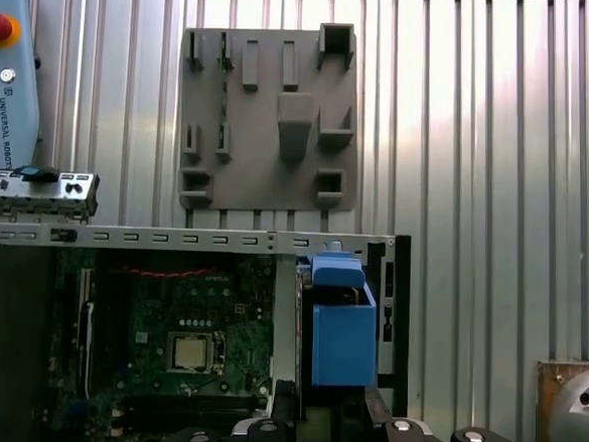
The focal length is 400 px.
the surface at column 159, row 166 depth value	47.5 cm
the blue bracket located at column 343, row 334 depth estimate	12.3 cm
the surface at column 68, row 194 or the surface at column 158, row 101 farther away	the surface at column 158, row 101
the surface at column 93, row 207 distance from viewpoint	34.5 cm
